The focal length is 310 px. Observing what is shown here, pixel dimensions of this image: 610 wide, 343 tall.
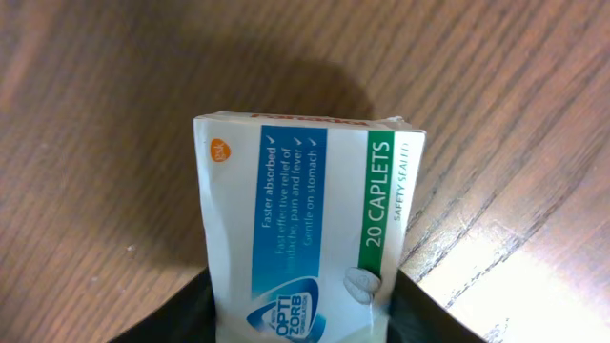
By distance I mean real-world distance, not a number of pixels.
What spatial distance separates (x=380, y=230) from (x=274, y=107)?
0.171ft

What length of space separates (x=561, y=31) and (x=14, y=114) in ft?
0.581

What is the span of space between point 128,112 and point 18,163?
47mm

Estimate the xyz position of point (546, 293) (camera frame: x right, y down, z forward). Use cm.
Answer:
(8.3, 4.2, 10.3)

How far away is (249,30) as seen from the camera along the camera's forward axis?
3.75 inches

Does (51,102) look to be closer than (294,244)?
No

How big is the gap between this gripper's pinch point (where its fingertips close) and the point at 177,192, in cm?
5.2

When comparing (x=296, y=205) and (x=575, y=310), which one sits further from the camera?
(x=575, y=310)

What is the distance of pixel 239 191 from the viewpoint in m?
0.067

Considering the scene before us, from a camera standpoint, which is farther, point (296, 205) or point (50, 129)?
point (50, 129)

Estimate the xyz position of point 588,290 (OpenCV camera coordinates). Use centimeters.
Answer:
(9.5, 4.0, 10.2)

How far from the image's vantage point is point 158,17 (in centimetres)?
9.7

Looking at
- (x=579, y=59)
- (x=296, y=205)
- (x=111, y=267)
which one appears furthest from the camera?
(x=111, y=267)

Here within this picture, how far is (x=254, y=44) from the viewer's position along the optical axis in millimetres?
96

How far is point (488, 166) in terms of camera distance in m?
0.097

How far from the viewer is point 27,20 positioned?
10.1 centimetres

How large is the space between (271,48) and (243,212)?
55 mm

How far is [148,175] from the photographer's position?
0.352ft

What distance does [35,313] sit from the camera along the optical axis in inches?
4.80

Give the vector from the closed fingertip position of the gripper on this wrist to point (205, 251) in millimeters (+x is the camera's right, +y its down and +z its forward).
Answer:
(-34, -6, 16)

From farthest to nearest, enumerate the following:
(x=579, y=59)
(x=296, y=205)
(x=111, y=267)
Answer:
(x=111, y=267)
(x=579, y=59)
(x=296, y=205)

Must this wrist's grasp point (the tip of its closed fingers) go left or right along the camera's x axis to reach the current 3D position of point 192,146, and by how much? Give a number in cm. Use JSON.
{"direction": "left", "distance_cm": 3.7}

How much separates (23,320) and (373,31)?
0.170 metres

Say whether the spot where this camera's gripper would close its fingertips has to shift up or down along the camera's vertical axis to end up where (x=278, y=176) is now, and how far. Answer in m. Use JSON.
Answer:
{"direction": "up", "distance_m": 0.033}

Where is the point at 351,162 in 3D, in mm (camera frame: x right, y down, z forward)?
(10, -2, 66)

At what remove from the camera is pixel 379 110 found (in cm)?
9.6

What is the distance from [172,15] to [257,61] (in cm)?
3.0
